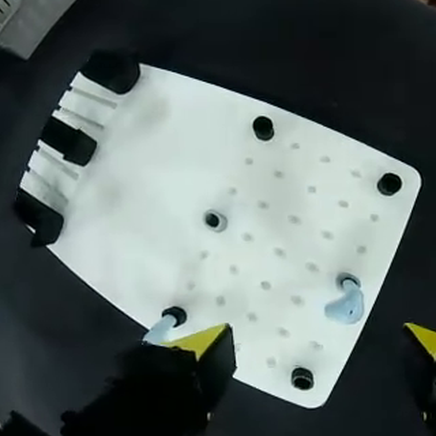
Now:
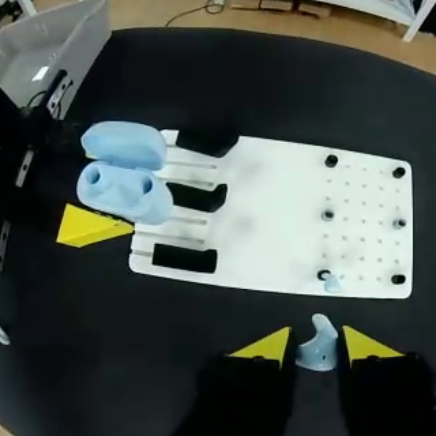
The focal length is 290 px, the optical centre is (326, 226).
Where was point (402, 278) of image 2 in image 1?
[311, 379]
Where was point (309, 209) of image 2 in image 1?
[196, 199]
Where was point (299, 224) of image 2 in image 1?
[170, 217]
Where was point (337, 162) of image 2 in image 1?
[274, 133]
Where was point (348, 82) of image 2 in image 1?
[365, 24]
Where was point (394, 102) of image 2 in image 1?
[433, 70]
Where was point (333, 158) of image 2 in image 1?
[266, 123]
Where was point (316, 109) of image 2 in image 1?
[291, 48]
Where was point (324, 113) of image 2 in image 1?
[301, 56]
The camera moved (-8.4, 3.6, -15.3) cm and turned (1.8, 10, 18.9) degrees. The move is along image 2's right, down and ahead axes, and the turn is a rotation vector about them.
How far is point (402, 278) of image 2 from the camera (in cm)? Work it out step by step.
Match in image 1: (311, 379)
Lens distortion: too large to triangulate
Estimated depth ~ 28.9 cm
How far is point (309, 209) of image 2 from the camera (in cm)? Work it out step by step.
Match in image 1: (196, 199)
Lens distortion: too large to triangulate
Estimated depth ~ 29.2 cm
